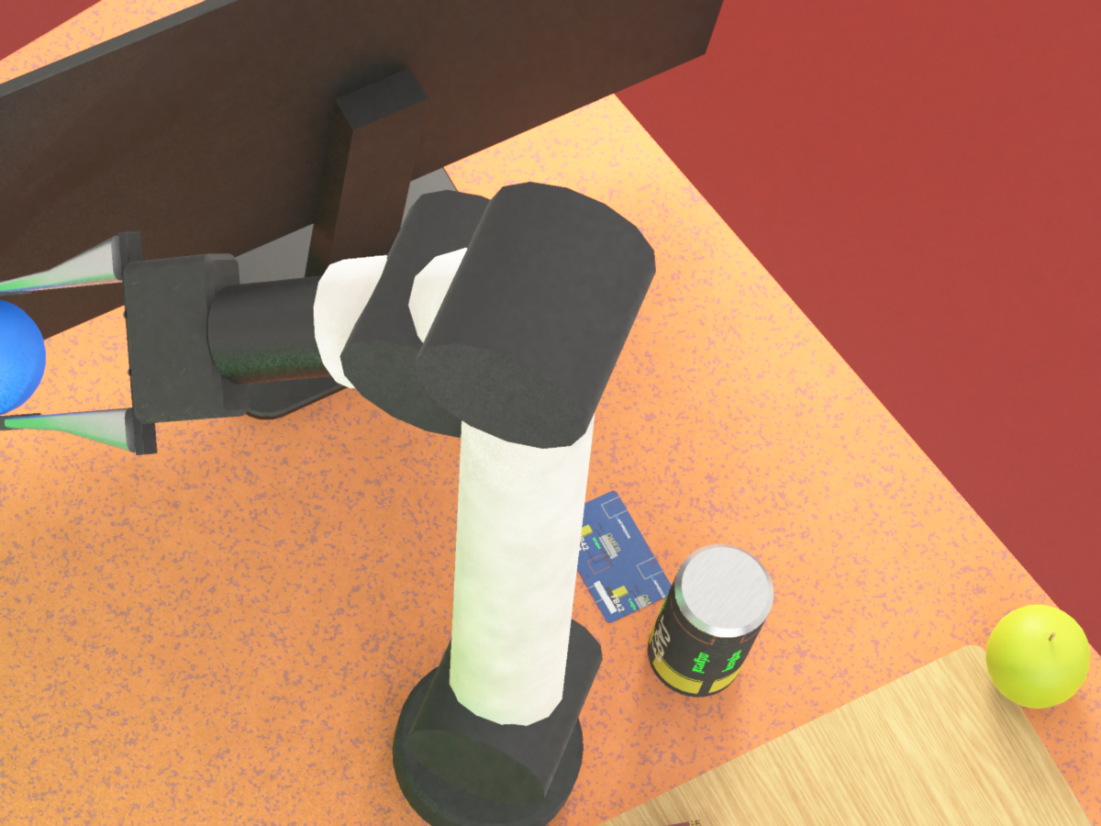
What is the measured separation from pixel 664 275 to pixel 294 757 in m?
0.46

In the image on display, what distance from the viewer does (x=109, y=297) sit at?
2513mm

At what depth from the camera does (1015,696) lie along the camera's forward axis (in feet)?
8.47

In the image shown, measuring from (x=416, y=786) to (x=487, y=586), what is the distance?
12.75 inches

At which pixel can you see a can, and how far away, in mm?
[709, 620], 2478 mm

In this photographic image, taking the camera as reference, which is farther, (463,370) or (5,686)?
(5,686)

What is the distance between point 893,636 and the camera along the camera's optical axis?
2.62 m

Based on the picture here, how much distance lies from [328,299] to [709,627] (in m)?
0.46

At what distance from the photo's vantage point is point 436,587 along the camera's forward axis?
259.4 centimetres

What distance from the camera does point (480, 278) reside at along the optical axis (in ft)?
6.39

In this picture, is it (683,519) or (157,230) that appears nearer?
(157,230)

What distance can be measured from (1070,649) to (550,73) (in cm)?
52.6

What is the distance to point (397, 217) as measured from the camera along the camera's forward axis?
8.452 ft

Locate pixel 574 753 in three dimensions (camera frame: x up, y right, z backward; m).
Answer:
(-0.226, 0.016, -2.520)

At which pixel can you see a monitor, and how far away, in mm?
(294, 130), 2436 mm

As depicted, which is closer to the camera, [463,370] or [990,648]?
[463,370]

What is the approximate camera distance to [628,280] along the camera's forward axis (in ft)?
6.46

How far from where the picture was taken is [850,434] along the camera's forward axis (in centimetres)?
268.6

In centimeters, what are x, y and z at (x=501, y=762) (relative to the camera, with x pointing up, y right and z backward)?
(-22.1, -3.1, -239.8)
